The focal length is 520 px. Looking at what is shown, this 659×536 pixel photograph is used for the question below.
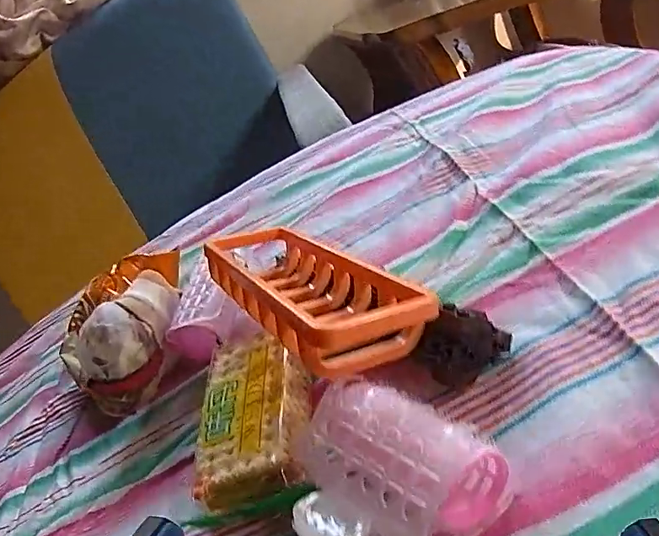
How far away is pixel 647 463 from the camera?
12.5 cm

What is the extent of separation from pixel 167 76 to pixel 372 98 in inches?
21.60

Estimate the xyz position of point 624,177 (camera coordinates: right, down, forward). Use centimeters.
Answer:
(15.1, -5.4, 24.0)

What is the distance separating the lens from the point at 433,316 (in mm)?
172

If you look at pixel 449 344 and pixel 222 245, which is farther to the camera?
pixel 222 245

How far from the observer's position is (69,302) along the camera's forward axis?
0.52m

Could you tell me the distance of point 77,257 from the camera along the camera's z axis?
1.02 m

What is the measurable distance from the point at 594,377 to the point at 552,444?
0.03 metres

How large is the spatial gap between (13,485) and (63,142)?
32.76 inches

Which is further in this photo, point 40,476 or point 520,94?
point 520,94

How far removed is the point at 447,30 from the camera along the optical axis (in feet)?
2.40

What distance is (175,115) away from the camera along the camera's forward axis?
95.2 centimetres

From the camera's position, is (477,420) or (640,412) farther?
(477,420)

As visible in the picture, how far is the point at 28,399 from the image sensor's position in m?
0.40

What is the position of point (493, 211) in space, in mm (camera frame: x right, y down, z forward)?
(86, -32, 268)

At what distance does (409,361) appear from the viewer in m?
0.21

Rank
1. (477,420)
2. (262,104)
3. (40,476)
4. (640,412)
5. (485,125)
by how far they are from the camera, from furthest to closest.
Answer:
(262,104)
(485,125)
(40,476)
(477,420)
(640,412)

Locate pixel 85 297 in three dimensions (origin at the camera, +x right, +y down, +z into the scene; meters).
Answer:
(-0.169, 0.014, 0.332)

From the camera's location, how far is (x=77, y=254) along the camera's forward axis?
102.2 centimetres

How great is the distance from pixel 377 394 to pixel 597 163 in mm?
194

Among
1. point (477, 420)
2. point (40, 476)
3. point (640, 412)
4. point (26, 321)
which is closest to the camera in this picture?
point (640, 412)

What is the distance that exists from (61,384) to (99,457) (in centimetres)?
13.3

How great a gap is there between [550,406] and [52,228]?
108.3cm
